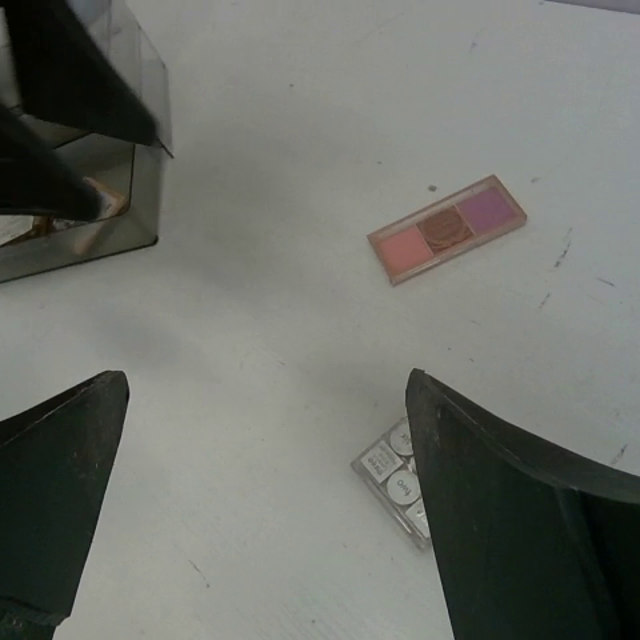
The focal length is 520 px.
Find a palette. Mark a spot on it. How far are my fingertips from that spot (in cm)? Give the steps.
Where the fingertips would meet: pixel (266, 386), depth ≈ 14.9 cm
Palette: pixel (482, 212), depth ≈ 37.8 cm
Ahead = object depth − fingertip depth = 37.8 − 14.9 = 22.9 cm
Right of the fingertips ≈ 14.7 cm
Down from the fingertips ≈ -10.0 cm
Distance = √(ahead² + right² + down²) = √(22.9² + 14.7² + (-10.0)²) = 29.0 cm
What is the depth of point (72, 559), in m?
0.11
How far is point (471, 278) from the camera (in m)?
0.37
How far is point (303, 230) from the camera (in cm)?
43.7
